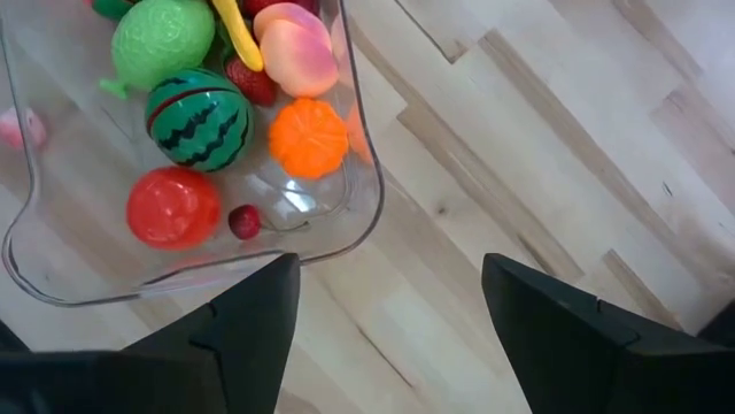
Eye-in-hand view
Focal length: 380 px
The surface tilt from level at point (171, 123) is 17°.
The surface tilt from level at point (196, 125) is 21°.
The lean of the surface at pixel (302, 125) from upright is 83°.
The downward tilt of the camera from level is 87°.
